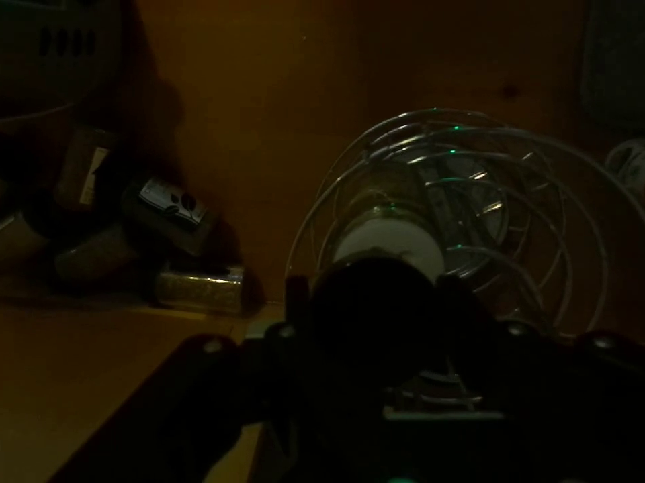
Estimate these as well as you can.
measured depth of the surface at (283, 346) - 11.8 centimetres
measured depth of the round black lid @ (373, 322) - 16.5 centimetres
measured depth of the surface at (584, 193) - 39.2 centimetres
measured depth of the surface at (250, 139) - 40.2 centimetres
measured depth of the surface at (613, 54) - 35.3 centimetres
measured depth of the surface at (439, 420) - 9.7 centimetres
